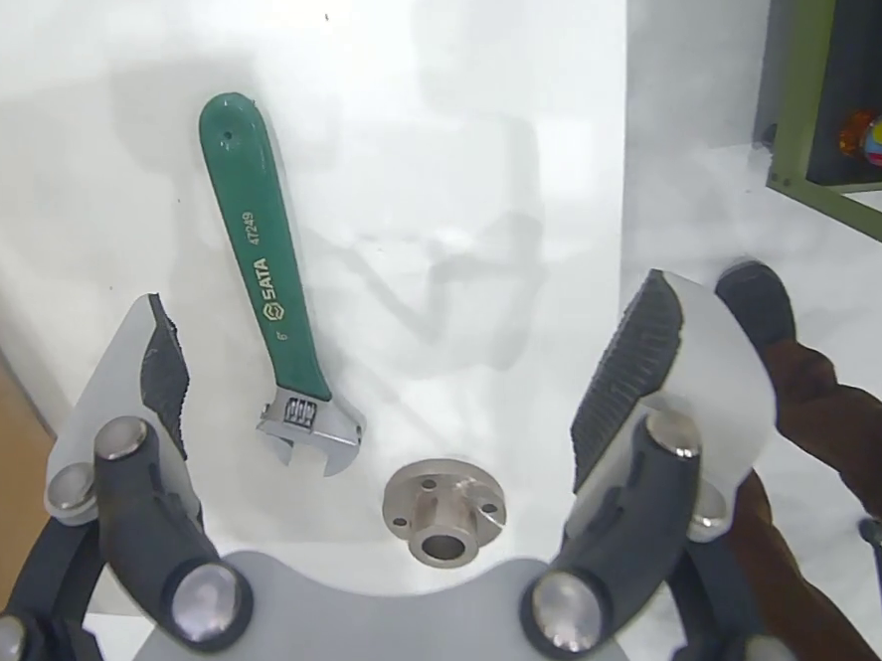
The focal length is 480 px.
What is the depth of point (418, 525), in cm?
20.2
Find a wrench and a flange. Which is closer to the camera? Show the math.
Wrench: at (265, 279), depth ≈ 16.4 cm
Flange: at (444, 516), depth ≈ 19.8 cm
Compare the depths: 16.4 < 19.8
Answer: wrench
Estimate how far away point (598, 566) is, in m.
0.061
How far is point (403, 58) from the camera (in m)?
0.132
